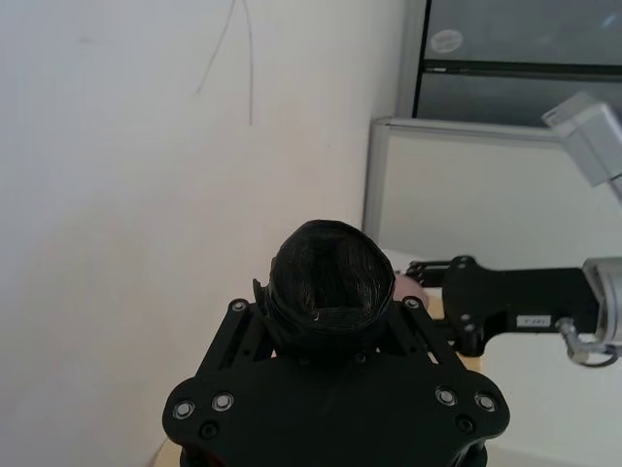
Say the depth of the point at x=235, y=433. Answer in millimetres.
106 mm.

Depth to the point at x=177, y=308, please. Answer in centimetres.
33.2 cm.

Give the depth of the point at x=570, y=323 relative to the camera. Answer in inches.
9.9 in.

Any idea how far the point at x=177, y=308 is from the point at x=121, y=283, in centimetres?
8.0 cm.

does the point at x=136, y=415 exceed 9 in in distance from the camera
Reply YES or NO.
YES.

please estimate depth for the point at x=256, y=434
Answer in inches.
4.2 in.

